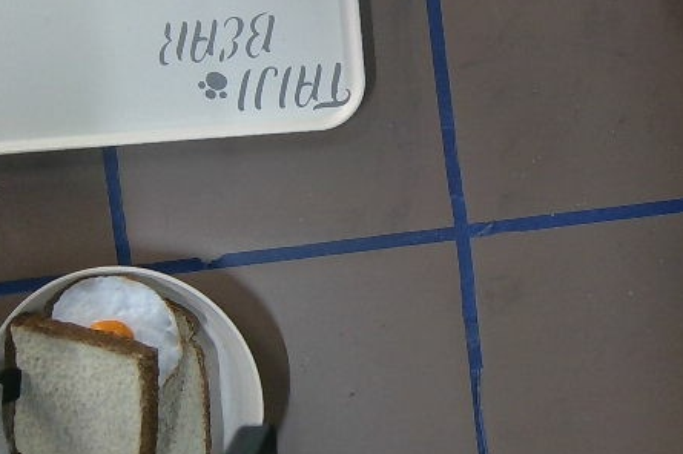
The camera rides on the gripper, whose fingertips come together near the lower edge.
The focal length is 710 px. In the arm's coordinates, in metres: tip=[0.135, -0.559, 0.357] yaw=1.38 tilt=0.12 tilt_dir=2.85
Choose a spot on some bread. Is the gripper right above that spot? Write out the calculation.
Bread: at (85, 421)
Spot straight below the gripper: (450, 264)
Offset right in the picture ≈ -0.252 m
Offset up in the picture ≈ -0.098 m
Picture right, in the arm's axes = (cos(yaw), sin(yaw)) = (cos(1.38), sin(1.38)) = (0.190, 0.982)
Picture up, in the arm's axes = (-sin(yaw), cos(yaw)) = (-0.982, 0.190)
Move = offset right × picture right + offset up × picture up = -0.252 × (0.190, 0.982) + (-0.098) × (-0.982, 0.190) = (0.048, -0.266) m
New position = tip + move = (0.135, -0.559) + (0.048, -0.266) = (0.183, -0.825) m
Length of the move = √(0.048² + (-0.266)²) = 0.270 m
Lined up (within 0.02 m)? 0.270 ≥ 0.02, so no
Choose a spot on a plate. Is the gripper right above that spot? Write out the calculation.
Plate: at (235, 394)
Spot straight below the gripper: (450, 264)
Offset right in the picture ≈ -0.158 m
Offset up in the picture ≈ -0.092 m
Picture right, in the arm's axes = (cos(yaw), sin(yaw)) = (cos(1.38), sin(1.38)) = (0.190, 0.982)
Picture up, in the arm's axes = (-sin(yaw), cos(yaw)) = (-0.982, 0.190)
Move = offset right × picture right + offset up × picture up = -0.158 × (0.190, 0.982) + (-0.092) × (-0.982, 0.190) = (0.060, -0.173) m
New position = tip + move = (0.135, -0.559) + (0.060, -0.173) = (0.195, -0.732) m
Length of the move = √(0.060² + (-0.173)²) = 0.183 m
Lined up (within 0.02 m)? 0.183 ≥ 0.02, so no
